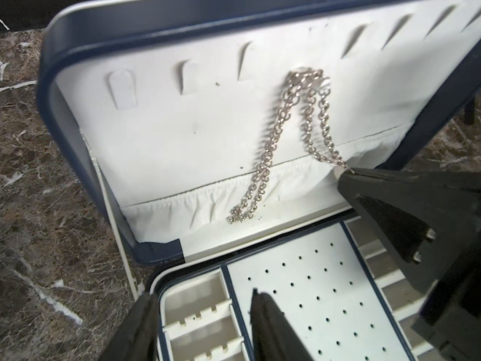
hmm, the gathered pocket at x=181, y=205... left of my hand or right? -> Left for the gathered pocket at x=181, y=205.
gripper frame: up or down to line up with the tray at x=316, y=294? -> It's down in the gripper's frame.
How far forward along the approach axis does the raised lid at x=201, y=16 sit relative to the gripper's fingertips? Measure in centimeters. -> 3.0 centimeters more.
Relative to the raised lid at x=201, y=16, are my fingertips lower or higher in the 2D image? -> In the 2D image, the fingertips appear lower than the raised lid at x=201, y=16.
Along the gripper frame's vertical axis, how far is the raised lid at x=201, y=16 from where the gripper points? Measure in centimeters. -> You'd move 9.1 centimeters up.
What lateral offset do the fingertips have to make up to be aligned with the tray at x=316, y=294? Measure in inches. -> Just about 3.4 inches to the right.
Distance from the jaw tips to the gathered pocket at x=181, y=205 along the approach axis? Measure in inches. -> Something like 3.1 inches.
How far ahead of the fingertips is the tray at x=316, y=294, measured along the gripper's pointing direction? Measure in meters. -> 0.065 meters in the pointing direction.
